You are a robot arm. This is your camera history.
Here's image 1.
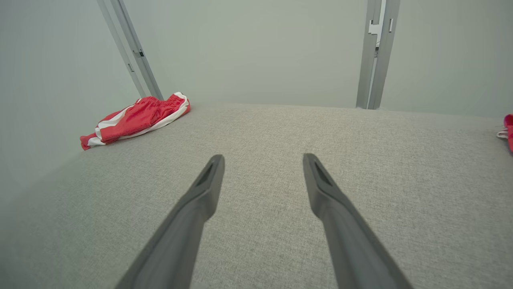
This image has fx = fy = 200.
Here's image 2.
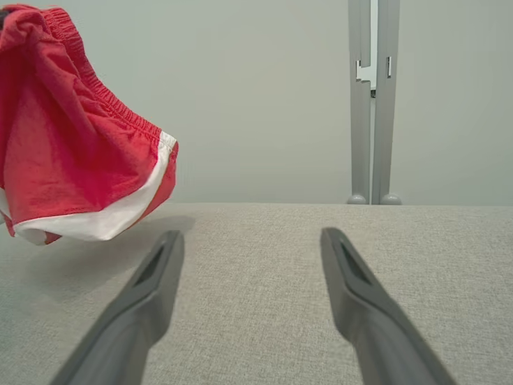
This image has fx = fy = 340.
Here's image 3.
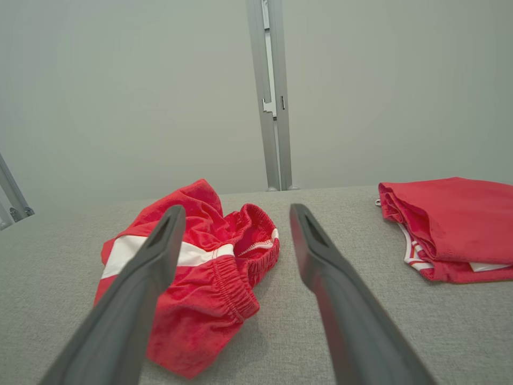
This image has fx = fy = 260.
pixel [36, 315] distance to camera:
27.9 cm
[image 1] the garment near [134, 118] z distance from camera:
44.0 cm
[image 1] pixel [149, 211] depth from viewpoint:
25.5 cm
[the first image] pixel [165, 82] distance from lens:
101.4 cm
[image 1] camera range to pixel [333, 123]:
35.9 cm
